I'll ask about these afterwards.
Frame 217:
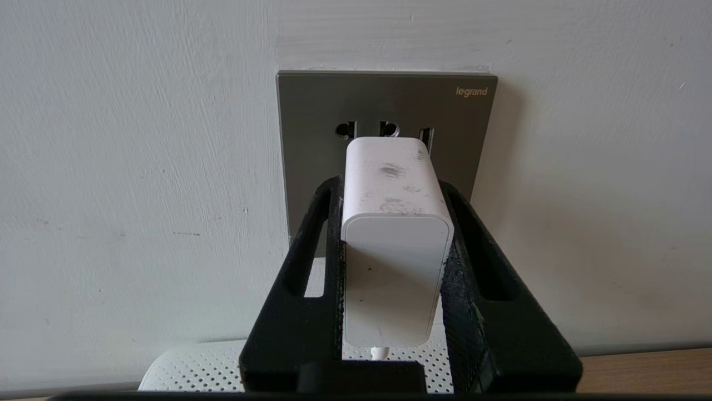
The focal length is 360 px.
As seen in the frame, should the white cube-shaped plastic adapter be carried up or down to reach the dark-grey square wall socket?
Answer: up
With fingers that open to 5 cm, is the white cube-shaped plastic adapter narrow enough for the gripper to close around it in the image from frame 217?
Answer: Yep.
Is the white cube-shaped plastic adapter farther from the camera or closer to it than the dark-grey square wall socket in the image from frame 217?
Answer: closer
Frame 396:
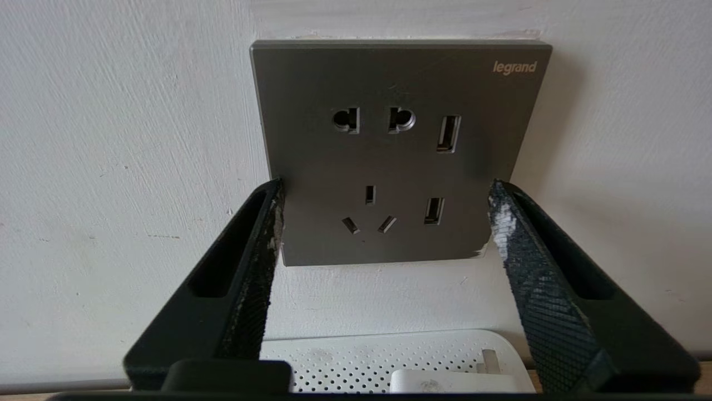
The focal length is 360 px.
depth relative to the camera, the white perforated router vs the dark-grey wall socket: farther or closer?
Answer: farther
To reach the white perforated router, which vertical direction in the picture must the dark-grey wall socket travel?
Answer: down
